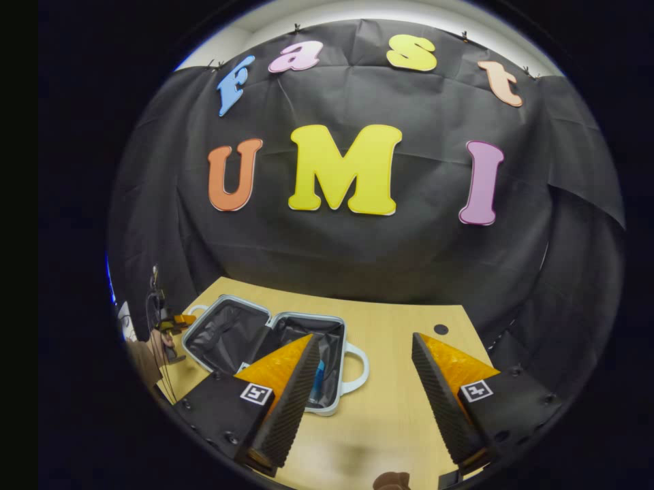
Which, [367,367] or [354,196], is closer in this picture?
[367,367]

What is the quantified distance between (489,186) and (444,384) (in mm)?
747

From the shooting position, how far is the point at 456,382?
2.80 inches

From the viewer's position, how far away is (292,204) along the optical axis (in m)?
0.758

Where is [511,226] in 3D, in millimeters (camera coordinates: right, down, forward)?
(652, -95, 593)

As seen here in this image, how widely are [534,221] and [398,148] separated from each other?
59.8 centimetres

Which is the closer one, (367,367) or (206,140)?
(367,367)

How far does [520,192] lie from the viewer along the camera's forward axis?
54.5 centimetres

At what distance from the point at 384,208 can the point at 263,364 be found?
65.7 centimetres

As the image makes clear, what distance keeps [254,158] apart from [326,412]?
899 millimetres

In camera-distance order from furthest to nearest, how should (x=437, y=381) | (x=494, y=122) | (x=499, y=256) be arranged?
(x=499, y=256), (x=494, y=122), (x=437, y=381)

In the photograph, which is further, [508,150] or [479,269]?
[479,269]

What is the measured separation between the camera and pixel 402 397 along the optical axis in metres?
0.394

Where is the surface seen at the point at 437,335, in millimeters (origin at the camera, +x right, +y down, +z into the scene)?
(358, 335, 608)

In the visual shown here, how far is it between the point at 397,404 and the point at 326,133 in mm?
906

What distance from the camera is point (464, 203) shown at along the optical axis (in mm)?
607

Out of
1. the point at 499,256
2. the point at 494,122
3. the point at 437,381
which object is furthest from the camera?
the point at 499,256

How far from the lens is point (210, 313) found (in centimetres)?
63.5

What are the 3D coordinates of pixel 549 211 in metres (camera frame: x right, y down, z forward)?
(0.843, -0.186, 0.526)

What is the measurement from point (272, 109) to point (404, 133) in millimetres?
477

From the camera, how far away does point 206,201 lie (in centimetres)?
85.3

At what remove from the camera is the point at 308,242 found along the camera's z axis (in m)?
0.794

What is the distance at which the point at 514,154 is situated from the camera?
503 millimetres
